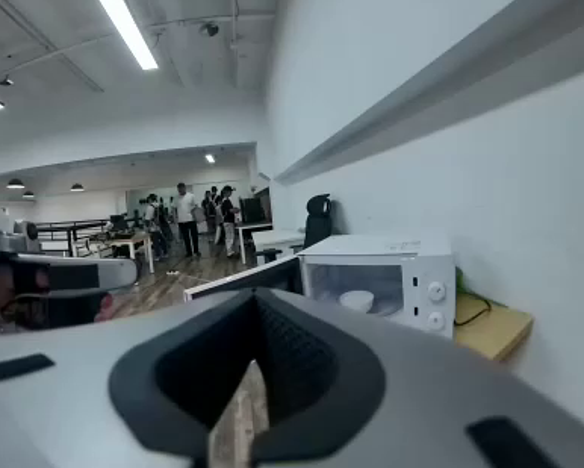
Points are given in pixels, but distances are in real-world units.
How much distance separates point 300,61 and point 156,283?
3785 mm

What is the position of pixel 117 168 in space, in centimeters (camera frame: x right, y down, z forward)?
(-392.4, -130.7, 406.9)

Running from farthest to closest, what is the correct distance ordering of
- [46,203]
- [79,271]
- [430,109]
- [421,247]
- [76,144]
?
[46,203] → [76,144] → [430,109] → [421,247] → [79,271]

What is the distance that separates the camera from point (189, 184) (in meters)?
4.625

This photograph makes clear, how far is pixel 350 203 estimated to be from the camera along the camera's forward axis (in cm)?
160.0

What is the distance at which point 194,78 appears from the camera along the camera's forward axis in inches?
114.12

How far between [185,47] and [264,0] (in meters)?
1.291

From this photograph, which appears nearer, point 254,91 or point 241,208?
point 254,91

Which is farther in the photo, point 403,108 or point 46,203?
point 46,203

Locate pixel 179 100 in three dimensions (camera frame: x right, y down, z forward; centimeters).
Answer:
(-186.0, -217.6, 304.8)

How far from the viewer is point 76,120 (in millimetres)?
2569

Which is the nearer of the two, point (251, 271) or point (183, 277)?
point (251, 271)

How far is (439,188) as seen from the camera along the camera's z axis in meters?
0.829

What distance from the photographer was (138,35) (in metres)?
1.335

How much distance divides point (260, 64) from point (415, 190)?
308.1cm

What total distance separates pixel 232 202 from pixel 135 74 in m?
3.193

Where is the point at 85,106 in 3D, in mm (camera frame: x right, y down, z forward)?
(-3603, -2060, 2566)

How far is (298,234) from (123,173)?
430.5cm

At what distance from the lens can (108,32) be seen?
1393 mm

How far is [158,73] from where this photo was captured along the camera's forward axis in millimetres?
2644

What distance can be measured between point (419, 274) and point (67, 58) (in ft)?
13.748

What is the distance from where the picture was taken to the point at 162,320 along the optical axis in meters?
0.070

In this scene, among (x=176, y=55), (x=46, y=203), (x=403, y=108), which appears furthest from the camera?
(x=46, y=203)
